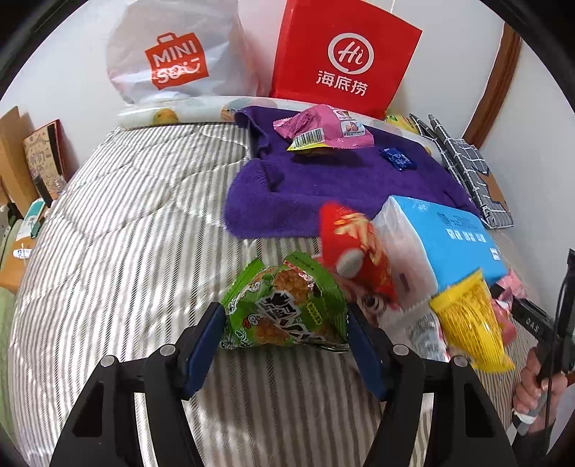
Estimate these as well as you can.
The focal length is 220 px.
> For my depth test, please say which of pixel (299, 419) and the striped bed cover located at (118, 223) is the farther object. Reply in plain English.
The striped bed cover located at (118, 223) is deeper.
> Point to a red snack bag.
(354, 252)
> Please report the distance between the lens and the pink packet located at (323, 128). I need it in metres. Reply in plain English.
Around 0.216 m.
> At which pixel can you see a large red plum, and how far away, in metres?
I can't tell, because I don't see any large red plum.
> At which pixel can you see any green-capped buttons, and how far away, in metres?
No green-capped buttons in view, so I can't say.
